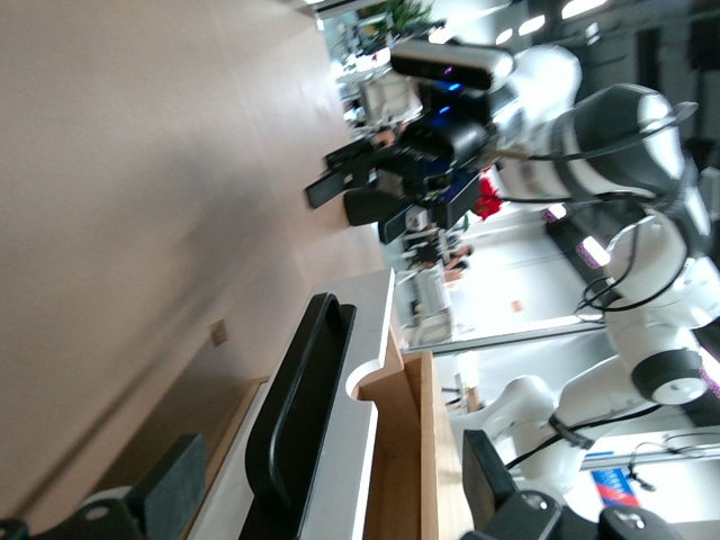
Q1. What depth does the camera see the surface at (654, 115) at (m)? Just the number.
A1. 0.418

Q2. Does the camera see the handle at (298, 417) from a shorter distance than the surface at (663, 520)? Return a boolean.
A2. False

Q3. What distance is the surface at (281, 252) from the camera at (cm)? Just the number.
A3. 66.3

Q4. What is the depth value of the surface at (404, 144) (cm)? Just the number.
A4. 40.8

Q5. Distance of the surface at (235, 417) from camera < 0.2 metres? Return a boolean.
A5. False

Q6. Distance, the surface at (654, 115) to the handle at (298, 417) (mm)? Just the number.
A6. 433

